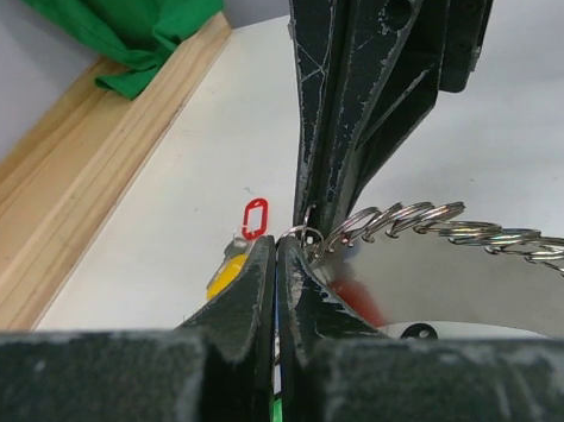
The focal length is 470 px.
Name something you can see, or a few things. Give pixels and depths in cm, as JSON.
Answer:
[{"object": "coil", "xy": [493, 246], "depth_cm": 15.6}]

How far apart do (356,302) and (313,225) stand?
0.166 feet

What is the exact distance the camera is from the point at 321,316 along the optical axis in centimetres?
8.5

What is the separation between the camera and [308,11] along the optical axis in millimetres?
132

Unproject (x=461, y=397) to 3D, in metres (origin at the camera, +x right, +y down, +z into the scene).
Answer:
(0.012, 0.012, 0.031)

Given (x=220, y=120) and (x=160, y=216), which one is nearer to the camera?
(x=160, y=216)

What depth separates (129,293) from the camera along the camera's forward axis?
1.377 feet

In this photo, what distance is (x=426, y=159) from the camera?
372 millimetres

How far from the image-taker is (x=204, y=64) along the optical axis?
0.667 m

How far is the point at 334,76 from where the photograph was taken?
140 millimetres

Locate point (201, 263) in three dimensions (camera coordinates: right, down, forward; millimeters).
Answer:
(-69, 45, 404)

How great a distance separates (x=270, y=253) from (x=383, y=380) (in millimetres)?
94

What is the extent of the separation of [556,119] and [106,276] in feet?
1.349

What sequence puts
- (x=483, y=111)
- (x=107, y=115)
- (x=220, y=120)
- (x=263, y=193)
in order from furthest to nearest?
(x=107, y=115)
(x=220, y=120)
(x=263, y=193)
(x=483, y=111)

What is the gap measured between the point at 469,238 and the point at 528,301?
37mm

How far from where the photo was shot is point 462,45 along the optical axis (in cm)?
15.9

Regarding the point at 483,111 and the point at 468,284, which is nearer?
the point at 468,284

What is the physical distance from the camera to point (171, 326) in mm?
371
